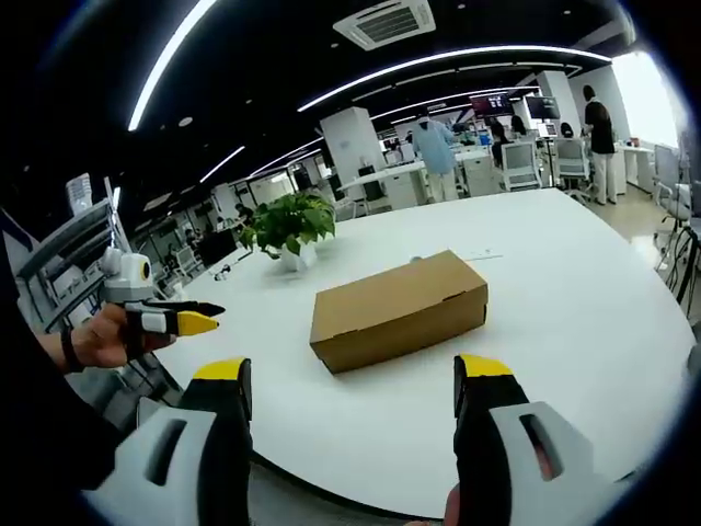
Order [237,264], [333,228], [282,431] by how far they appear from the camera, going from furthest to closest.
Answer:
[237,264], [333,228], [282,431]

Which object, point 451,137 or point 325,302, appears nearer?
point 325,302

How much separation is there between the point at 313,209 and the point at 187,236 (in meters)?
5.97

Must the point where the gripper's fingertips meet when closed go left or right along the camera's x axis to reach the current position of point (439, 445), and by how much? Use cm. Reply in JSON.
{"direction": "right", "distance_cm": 9.8}

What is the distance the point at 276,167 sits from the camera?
5.29 m

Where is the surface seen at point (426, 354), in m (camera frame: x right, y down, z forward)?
(0.126, 0.160, 0.349)

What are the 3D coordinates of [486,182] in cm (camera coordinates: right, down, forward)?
(175.2, -99.5, 250.7)

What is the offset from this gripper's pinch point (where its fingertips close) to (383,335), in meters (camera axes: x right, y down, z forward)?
(0.038, 0.063, 0.213)

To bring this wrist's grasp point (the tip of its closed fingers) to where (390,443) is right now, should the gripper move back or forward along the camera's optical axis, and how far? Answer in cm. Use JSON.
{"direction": "forward", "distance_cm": 10.0}

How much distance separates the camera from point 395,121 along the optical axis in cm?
539.0

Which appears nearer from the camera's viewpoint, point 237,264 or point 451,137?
point 237,264

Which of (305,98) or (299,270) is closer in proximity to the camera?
(299,270)

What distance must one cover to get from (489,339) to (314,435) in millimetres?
317

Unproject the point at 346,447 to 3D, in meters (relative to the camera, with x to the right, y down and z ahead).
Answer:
(-0.007, 0.258, 0.238)

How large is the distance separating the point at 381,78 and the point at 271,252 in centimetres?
455.2

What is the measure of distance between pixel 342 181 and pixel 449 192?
3628mm

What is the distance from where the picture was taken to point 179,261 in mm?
4139

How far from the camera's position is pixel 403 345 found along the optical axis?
35.4 cm

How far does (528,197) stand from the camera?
76.7 centimetres

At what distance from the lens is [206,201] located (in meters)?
5.38

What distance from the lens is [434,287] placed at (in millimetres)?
358

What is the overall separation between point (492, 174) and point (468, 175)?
0.34m

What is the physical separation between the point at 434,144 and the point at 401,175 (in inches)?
31.78

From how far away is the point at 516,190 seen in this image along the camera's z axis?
2007 mm

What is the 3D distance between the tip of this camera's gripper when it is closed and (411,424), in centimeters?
21.6

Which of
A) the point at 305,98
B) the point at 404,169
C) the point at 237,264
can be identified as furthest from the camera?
the point at 305,98

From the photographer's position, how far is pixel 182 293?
127.9 centimetres
